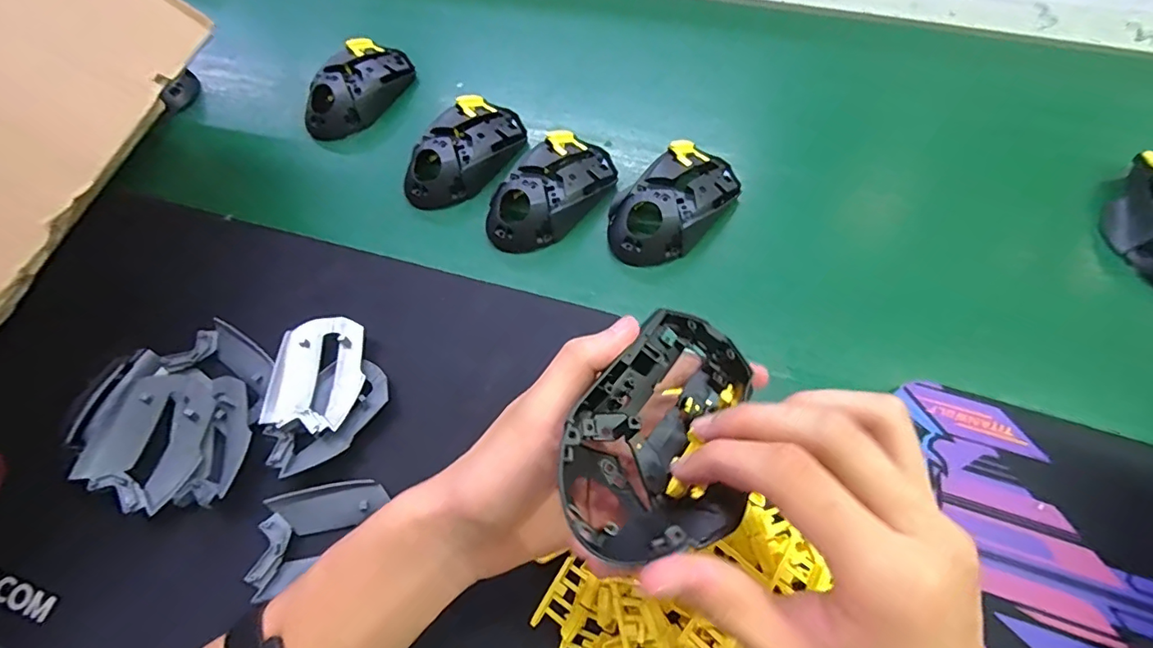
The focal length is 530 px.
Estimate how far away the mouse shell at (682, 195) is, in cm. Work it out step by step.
Edges: (720, 157), (620, 261)
Physical span ≈ 10.9 cm
Apparent span = √((720 - 620)² + (261 - 157)²) = 144 px
Depth = focal length × physical span / apparent span = 530 × 10.9 / 144 = 40.1 cm
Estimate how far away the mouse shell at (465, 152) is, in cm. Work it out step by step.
Edges: (507, 108), (411, 204)
Physical span ≈ 11.2 cm
Apparent span = √((507 - 411)² + (204 - 108)²) = 136 px
Depth = focal length × physical span / apparent span = 530 × 11.2 / 136 = 43.6 cm
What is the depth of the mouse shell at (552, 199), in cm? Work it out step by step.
Edges: (493, 246), (598, 146)
Physical span ≈ 11.2 cm
Apparent span = √((598 - 493)² + (246 - 146)²) = 145 px
Depth = focal length × physical span / apparent span = 530 × 11.2 / 145 = 40.9 cm
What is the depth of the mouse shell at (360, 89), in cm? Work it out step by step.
Edges: (399, 49), (313, 138)
Physical span ≈ 11.4 cm
Apparent span = √((399 - 313)² + (138 - 49)²) = 124 px
Depth = focal length × physical span / apparent span = 530 × 11.4 / 124 = 48.7 cm
